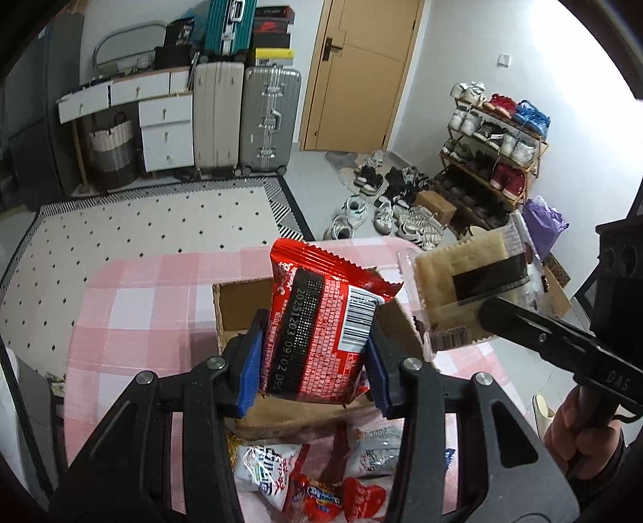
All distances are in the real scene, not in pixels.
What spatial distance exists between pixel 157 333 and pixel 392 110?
2921mm

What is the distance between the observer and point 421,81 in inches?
79.15

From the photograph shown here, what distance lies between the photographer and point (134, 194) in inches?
59.07

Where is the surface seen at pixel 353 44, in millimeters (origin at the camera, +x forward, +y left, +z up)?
(1754, -366, 2034)

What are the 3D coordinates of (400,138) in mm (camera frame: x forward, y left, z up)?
(2532, -971, 1325)

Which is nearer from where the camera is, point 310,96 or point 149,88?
point 149,88

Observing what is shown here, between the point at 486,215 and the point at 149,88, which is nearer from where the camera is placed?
the point at 149,88

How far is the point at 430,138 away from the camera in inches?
83.37

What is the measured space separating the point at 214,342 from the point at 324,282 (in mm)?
333

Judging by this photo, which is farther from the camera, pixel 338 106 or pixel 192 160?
pixel 338 106

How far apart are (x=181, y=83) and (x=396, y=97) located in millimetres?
2175

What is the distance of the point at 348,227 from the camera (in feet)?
4.920

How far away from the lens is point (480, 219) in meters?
1.514

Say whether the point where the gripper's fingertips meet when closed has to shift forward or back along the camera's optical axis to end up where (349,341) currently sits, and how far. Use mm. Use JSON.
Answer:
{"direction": "back", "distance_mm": 33}

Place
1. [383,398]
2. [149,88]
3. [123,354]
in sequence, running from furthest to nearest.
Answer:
1. [149,88]
2. [123,354]
3. [383,398]

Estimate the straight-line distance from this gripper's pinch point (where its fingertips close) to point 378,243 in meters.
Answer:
0.536

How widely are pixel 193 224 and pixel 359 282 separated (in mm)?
1515

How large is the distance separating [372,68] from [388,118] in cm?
63.6

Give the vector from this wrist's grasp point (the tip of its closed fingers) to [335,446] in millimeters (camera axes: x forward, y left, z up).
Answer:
(126, -27, -221)

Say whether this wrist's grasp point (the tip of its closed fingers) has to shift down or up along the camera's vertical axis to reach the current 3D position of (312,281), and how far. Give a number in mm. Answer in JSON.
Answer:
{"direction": "up", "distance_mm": 24}

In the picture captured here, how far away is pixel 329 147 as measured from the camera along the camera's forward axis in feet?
8.257

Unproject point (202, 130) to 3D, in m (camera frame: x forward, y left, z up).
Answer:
(1.535, 0.839, 0.912)

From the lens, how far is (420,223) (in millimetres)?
1595

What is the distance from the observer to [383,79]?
208.2 centimetres

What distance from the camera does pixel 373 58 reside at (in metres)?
1.893

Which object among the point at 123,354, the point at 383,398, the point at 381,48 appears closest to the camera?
the point at 383,398

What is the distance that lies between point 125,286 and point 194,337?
195mm
